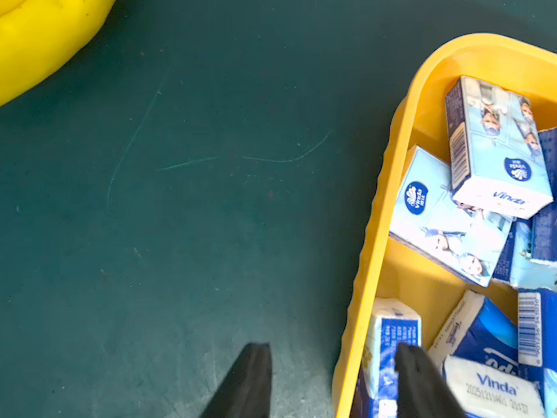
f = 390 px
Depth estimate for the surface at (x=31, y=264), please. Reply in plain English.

Along the camera's viewing axis, the surface at (x=31, y=264) is 24.9 centimetres out.

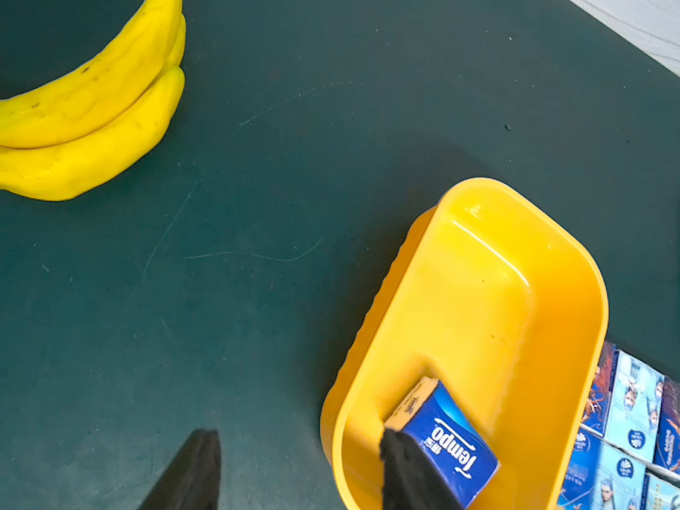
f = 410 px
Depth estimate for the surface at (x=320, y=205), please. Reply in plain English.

Along the camera's viewing axis, the surface at (x=320, y=205) is 33.4 centimetres out.

